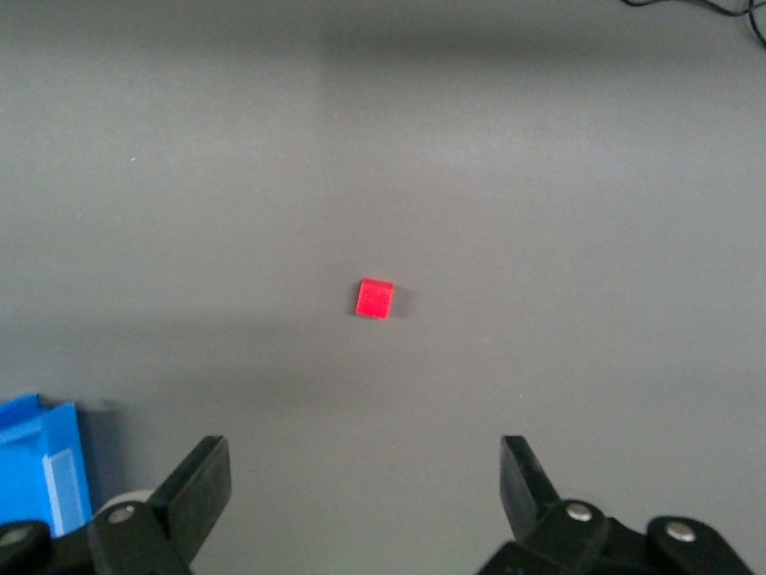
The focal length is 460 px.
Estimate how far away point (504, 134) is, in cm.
52.4
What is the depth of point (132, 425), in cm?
58.1
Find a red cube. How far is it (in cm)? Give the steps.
Position in the image: (376, 294)
Endpoints: (371, 318), (379, 280)
Apparent size = √((379 - 371)² + (318 - 280)²) = 39 px
Physical size ≈ 4.5 cm
Depth = focal length × physical size / apparent size = 460 × 4.5 / 39 = 53.1 cm
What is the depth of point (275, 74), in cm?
50.6
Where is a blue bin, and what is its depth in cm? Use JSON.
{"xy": [43, 484], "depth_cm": 53.8}
